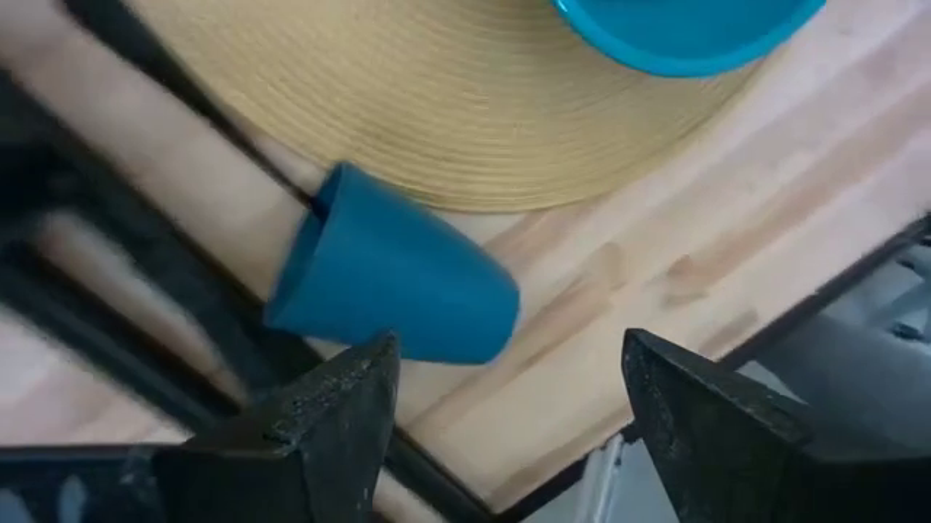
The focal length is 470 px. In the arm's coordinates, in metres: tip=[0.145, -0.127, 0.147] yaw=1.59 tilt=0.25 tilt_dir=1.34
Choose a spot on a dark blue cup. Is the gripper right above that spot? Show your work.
Dark blue cup: pixel (386, 270)
Spot straight below the gripper: (428, 205)
Offset right in the picture ≈ -0.023 m
Offset up in the picture ≈ -0.015 m
Picture right, in the arm's axes = (cos(yaw), sin(yaw)) = (cos(1.59), sin(1.59)) = (-0.019, 1.000)
Picture up, in the arm's axes = (-sin(yaw), cos(yaw)) = (-1.000, -0.019)
Move = offset right × picture right + offset up × picture up = -0.023 × (-0.019, 1.000) + (-0.015) × (-1.000, -0.019) = (0.015, -0.023) m
Target = tip + move = (0.145, -0.127) + (0.015, -0.023) = (0.160, -0.150) m
Length of the move = √(0.015² + (-0.023)²) = 0.027 m
Lined up (within 0.02 m)? 0.027 ≥ 0.02, so no
